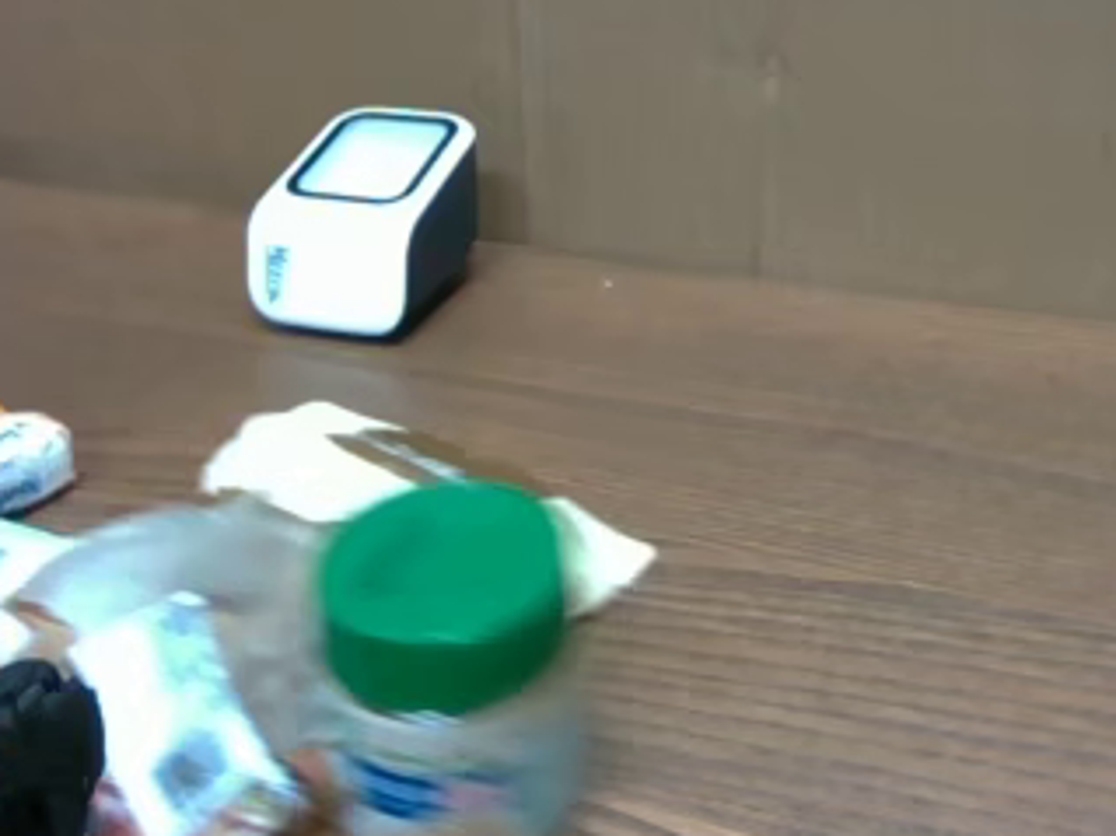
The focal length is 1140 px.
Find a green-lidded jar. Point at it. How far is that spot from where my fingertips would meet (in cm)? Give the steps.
Where the fingertips would meet: at (676, 727), depth ≈ 9.5 cm
Green-lidded jar: at (453, 666), depth ≈ 25.8 cm
Ahead = object depth - fingertip depth = 25.8 - 9.5 = 16.3 cm
Right of the fingertips ≈ -5.1 cm
Down from the fingertips ≈ 4.6 cm
Straight-line distance = sqrt(ahead^2 + right^2 + down^2) = sqrt(16.3^2 + (-5.1)^2 + 4.6^2) = 17.7 cm
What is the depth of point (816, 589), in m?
0.404
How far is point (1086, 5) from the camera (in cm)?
54.8
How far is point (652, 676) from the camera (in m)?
0.364
